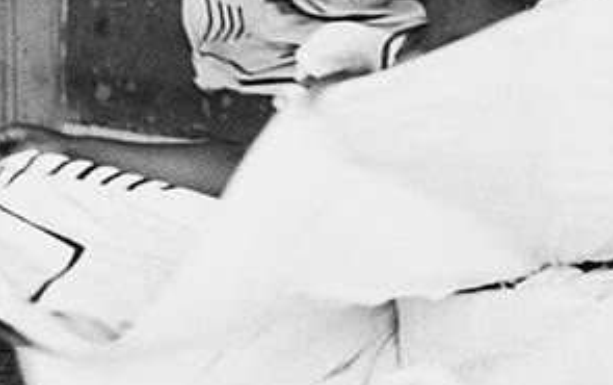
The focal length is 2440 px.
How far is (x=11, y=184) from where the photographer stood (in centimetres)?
339

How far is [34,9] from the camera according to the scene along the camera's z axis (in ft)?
34.5

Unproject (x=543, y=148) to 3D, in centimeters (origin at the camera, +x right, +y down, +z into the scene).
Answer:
(30, -5, 308)

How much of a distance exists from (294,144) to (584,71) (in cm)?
39

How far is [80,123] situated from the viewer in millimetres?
10422

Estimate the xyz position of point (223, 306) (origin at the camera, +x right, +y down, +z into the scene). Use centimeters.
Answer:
(-10, 14, 300)

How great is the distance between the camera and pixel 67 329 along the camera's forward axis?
10.6ft

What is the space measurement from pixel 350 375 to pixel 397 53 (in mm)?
485

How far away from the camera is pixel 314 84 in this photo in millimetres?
3466

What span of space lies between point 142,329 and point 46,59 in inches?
297

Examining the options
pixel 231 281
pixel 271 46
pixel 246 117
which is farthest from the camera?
pixel 246 117

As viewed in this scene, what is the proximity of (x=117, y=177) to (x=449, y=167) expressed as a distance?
21.0 inches

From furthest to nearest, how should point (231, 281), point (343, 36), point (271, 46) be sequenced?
1. point (271, 46)
2. point (343, 36)
3. point (231, 281)

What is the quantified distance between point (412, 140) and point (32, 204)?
615 millimetres

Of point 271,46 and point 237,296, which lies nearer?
point 237,296

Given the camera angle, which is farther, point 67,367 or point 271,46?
point 271,46

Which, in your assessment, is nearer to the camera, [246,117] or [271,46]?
[271,46]

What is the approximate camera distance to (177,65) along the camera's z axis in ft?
32.7

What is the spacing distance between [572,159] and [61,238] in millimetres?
715

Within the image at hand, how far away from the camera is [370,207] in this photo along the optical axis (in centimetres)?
302

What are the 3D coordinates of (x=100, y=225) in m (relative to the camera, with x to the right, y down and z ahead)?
(-0.28, 0.05, 3.32)

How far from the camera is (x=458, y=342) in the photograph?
3246 millimetres

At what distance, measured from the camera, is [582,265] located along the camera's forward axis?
10.6ft
